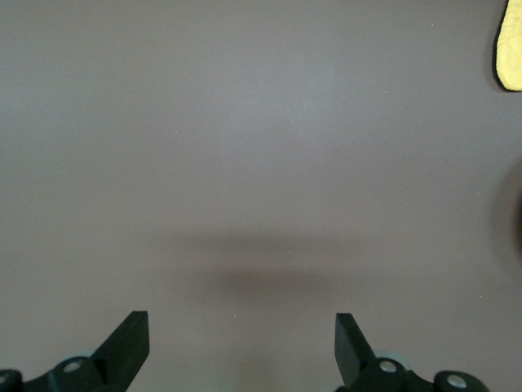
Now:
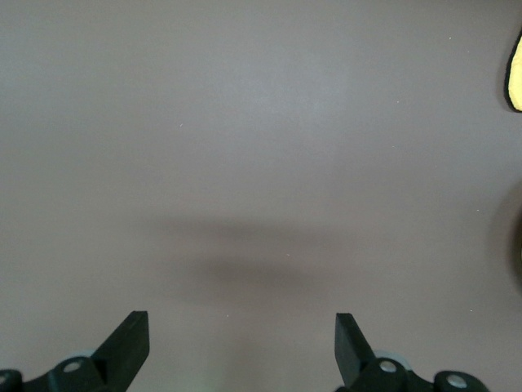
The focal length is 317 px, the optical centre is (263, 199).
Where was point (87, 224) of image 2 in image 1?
[93, 235]
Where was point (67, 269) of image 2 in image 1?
[77, 280]
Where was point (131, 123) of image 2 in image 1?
[128, 135]
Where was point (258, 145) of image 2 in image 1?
[251, 146]
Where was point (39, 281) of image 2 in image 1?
[52, 293]
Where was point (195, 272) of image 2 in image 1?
[199, 275]
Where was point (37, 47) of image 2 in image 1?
[36, 71]
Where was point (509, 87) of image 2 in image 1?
[497, 68]
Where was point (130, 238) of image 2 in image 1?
[135, 246]
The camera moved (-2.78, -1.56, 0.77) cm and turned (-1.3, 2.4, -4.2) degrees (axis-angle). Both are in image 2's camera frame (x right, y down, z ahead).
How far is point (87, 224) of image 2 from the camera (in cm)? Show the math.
In image 1: (93, 235)
Lens distortion: small
With the camera's turn undone = (93, 235) rotated by (1.3, -2.4, 4.2) degrees = (74, 215)
Parallax in x = 74 − 87 = -13 px
Pixels from centre = 74 − 263 = -189 px
Depth = (focal length × move right − pixels from centre × move ahead) ÷ parallax = (317 × (-2.78) − (-189) × 0.77) ÷ (-13) = (-881.26 − (-145.53)) ÷ (-13) = -735.73 ÷ (-13) = 56.6 cm
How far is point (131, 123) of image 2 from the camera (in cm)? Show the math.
In image 1: (128, 135)
Lens distortion: small
With the camera's turn undone = (128, 135) rotated by (1.3, -2.4, 4.2) degrees = (117, 116)
Parallax in x = 117 − 131 = -14 px
Pixels from centre = 117 − 263 = -146 px
Depth = (focal length × move right − pixels from centre × move ahead) ÷ parallax = (317 × (-2.78) − (-146) × 0.77) ÷ (-14) = (-881.26 − (-112.42)) ÷ (-14) = -768.84 ÷ (-14) = 54.9 cm
